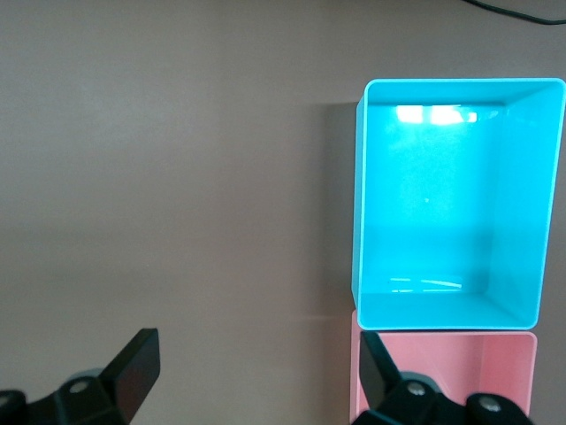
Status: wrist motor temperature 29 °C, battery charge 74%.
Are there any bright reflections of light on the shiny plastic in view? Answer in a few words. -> Yes, bright white glare spots.
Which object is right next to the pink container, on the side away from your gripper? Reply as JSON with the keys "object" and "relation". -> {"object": "blue bin", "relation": "next to the pink container"}
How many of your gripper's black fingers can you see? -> Two black gripper fingers are visible.
Where along the depth axis is the blue bin at (358,204), counting from the camera? In centimetres, please. Round it. -> 47
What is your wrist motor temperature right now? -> My wrist motor temperature is 29 °C.
